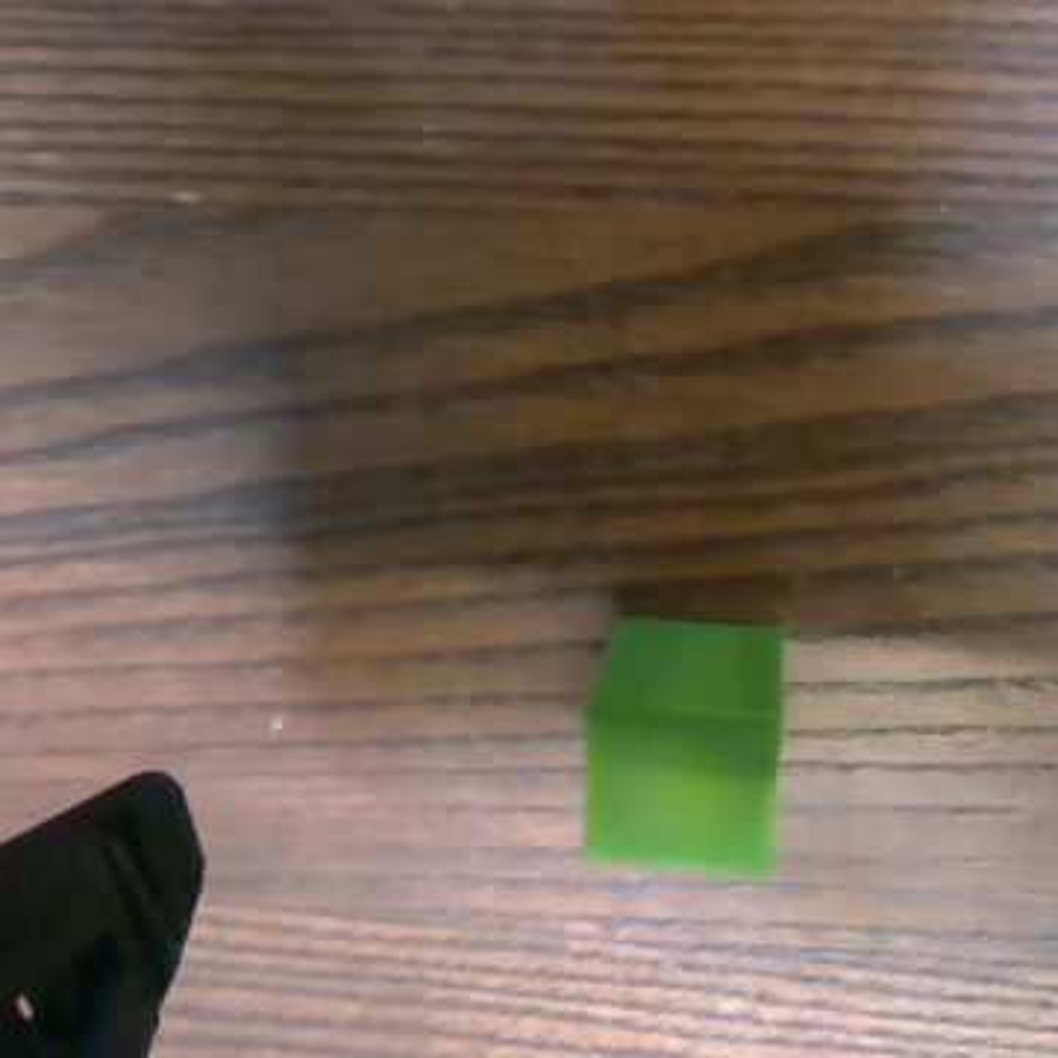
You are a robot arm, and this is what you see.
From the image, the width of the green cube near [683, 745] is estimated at 1 inch.
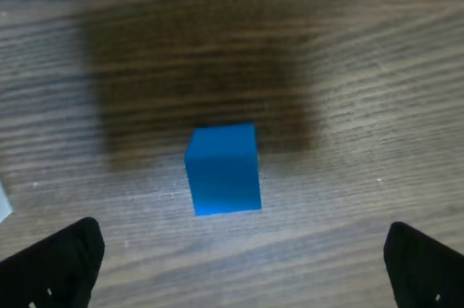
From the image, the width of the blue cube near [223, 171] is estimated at 1 inch.
